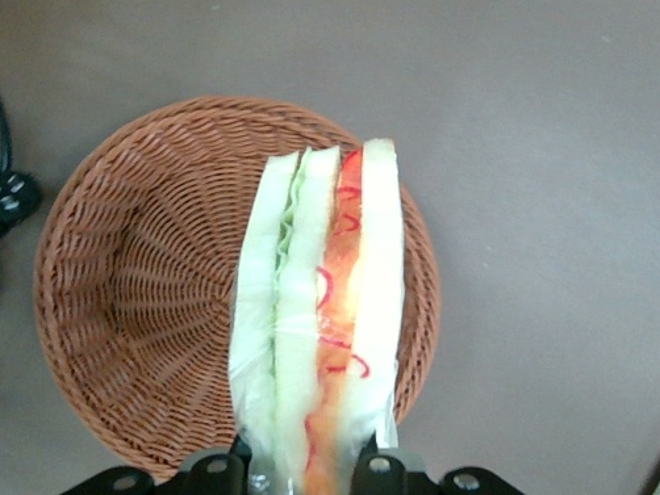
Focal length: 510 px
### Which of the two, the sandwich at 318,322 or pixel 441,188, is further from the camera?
Pixel 441,188

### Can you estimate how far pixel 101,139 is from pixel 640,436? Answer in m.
~0.510 m

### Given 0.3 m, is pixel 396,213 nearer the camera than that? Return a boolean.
True

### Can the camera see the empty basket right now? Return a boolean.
True

